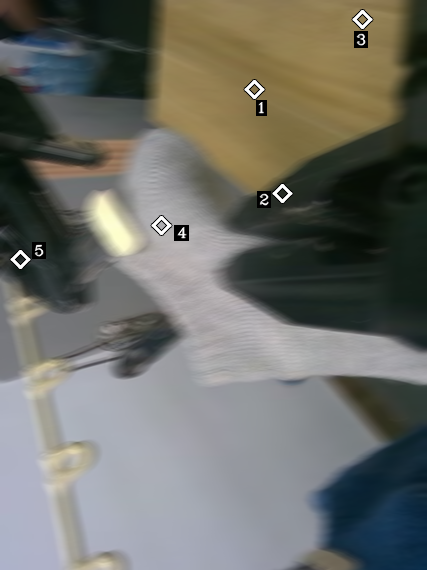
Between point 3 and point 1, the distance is 123 millimetres.
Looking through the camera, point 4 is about 104 millimetres away.
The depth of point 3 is 250 millimetres.
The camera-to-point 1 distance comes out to 353 millimetres.
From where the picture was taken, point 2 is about 70 millimetres away.
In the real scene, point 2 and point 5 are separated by 117 millimetres, point to point.
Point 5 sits 142 millimetres from the camera.
